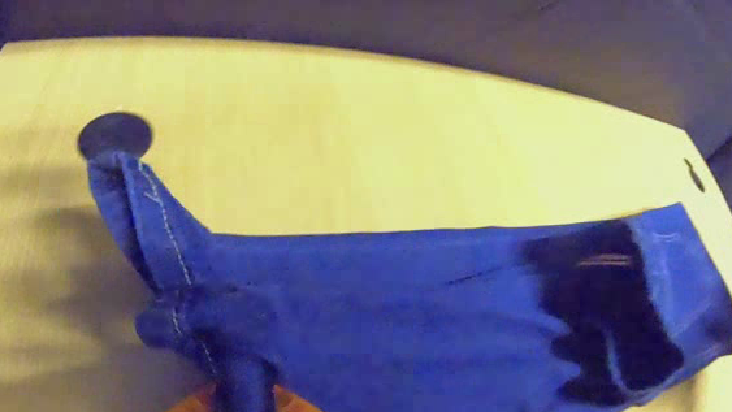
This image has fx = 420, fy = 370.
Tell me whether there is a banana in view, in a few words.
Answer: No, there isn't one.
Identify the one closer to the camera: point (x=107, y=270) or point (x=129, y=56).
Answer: Point (x=107, y=270).
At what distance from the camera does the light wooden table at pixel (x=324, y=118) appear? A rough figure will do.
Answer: Around 259 millimeters.
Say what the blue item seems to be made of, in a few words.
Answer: Fabric, possibly denim
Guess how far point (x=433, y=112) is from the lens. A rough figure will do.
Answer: Around 304 millimeters.
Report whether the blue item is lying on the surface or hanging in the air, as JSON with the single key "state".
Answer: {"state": "lying on the surface"}
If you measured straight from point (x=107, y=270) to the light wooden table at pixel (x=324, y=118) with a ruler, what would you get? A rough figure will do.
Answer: Around 166 millimeters.
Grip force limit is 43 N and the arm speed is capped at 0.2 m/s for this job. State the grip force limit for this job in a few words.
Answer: 43 N
